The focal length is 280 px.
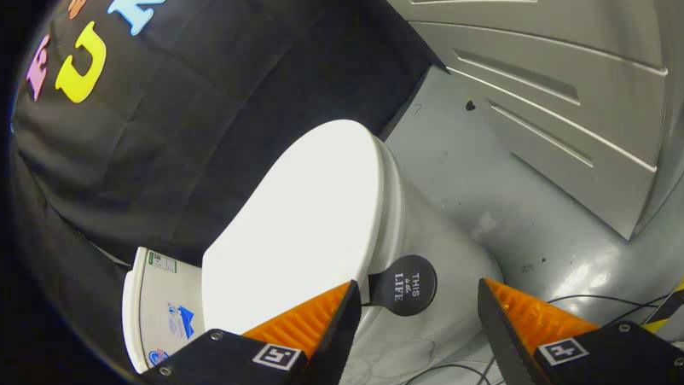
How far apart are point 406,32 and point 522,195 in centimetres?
91.9

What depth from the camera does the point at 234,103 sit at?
34.26 inches

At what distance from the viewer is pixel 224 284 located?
1.176 feet

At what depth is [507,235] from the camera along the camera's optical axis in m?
0.49

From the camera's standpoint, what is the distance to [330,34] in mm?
867

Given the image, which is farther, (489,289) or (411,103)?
(411,103)

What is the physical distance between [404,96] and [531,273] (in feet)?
3.13

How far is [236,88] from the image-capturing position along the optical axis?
849mm

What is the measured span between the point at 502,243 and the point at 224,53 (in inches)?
40.19

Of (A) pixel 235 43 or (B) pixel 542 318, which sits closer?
(B) pixel 542 318

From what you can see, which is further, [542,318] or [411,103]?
[411,103]

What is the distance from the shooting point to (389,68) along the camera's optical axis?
3.346ft

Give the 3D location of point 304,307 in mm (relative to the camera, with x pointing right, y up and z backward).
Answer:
(-21, -62, -122)

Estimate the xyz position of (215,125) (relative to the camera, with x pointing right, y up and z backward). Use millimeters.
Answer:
(-455, 242, -881)

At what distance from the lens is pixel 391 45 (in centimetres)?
97.4

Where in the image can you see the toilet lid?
[302, 217]

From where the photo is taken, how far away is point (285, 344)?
0.09 metres

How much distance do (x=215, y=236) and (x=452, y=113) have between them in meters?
1.03
